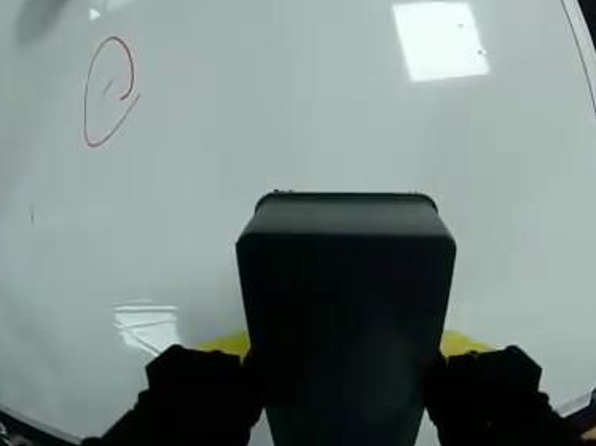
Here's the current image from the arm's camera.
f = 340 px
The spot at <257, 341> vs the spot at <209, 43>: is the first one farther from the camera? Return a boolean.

False

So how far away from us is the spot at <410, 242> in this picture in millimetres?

70 millimeters

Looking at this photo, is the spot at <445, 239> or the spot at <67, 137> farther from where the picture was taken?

The spot at <67, 137>

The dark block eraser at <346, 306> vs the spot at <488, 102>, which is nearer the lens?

The dark block eraser at <346, 306>

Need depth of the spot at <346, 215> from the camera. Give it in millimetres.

78 millimeters

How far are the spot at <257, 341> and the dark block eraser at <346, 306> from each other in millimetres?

26 millimeters

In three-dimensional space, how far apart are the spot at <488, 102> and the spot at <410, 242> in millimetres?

146 millimeters

